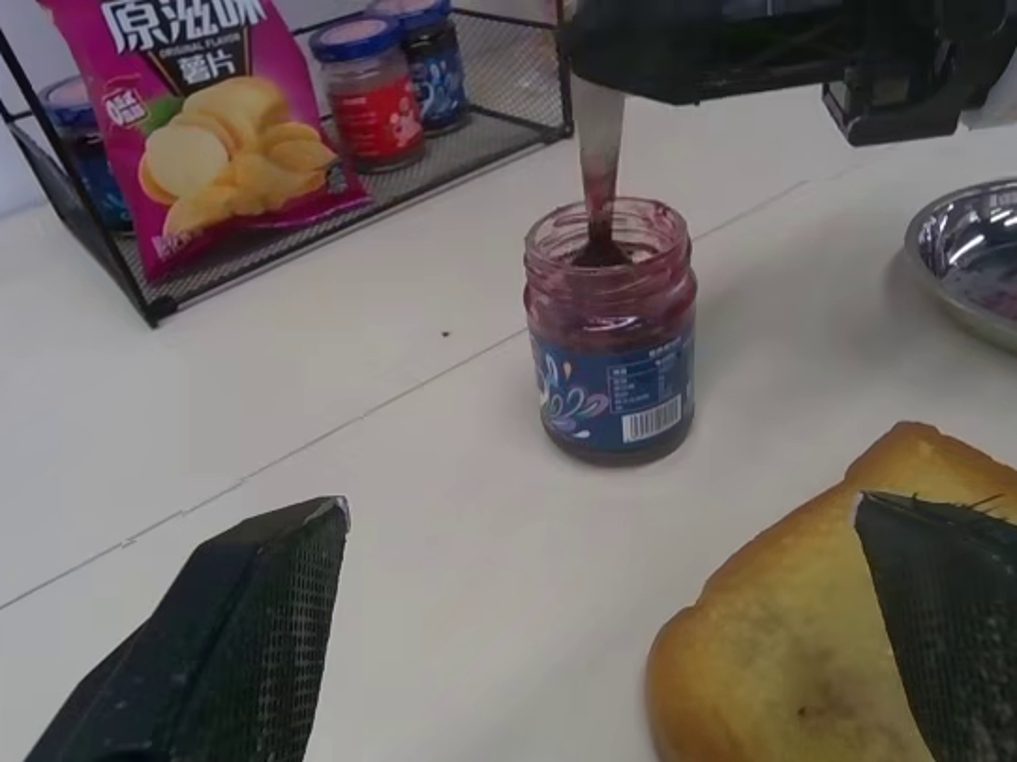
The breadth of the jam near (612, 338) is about 2 in.
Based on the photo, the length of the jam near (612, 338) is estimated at 3 in.
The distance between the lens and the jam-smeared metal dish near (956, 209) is 13 in.
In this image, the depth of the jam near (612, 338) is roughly 9 in.
